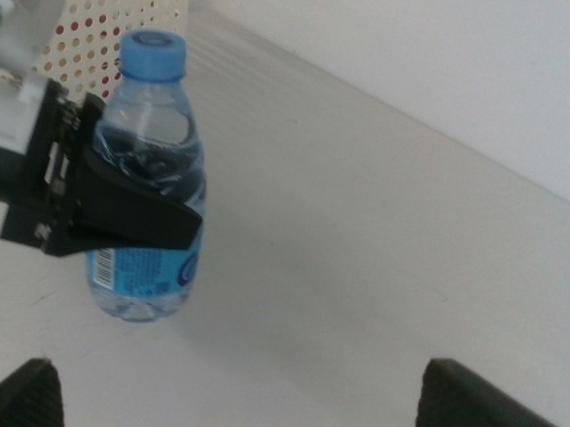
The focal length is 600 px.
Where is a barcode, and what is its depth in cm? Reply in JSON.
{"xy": [108, 267], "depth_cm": 33.3}
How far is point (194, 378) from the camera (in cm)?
40.7
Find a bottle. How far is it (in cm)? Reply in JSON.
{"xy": [146, 131], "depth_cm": 28.5}
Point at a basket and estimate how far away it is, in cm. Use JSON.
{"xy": [77, 61], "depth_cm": 57.8}
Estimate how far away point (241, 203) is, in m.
0.542
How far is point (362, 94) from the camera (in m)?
0.702
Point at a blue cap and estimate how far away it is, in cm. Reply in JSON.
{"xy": [151, 47], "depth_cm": 27.8}
